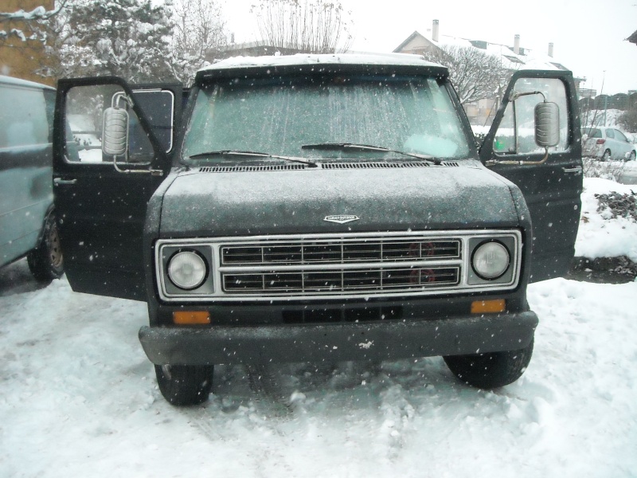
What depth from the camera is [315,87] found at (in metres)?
3.80

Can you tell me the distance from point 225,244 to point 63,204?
6.02ft

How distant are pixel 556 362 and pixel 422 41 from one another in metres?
50.2

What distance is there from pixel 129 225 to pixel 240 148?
1.03 metres

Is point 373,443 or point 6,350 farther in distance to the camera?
point 6,350

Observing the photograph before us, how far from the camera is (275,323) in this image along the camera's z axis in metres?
3.03

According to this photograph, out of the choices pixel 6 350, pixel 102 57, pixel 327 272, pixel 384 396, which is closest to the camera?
pixel 327 272

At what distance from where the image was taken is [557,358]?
4168 millimetres

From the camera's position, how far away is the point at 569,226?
424cm

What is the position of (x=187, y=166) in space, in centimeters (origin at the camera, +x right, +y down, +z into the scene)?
(-85, -47, 365)

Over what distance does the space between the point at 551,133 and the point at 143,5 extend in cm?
2135

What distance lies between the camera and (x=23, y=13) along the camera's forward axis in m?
11.6

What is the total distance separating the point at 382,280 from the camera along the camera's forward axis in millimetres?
3000

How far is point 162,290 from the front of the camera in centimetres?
301

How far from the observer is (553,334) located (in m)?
4.66

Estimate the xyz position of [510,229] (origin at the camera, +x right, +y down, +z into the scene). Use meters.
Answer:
(1.02, -0.05, 2.99)

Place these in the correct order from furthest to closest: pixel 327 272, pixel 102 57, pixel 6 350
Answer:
1. pixel 102 57
2. pixel 6 350
3. pixel 327 272

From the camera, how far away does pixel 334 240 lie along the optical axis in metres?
2.89

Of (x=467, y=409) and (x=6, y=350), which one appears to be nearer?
(x=467, y=409)

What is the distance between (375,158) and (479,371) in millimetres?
1543

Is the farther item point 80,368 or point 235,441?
point 80,368

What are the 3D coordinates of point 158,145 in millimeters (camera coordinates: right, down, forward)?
(-1073, -626, 3762)

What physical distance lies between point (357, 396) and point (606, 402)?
155cm
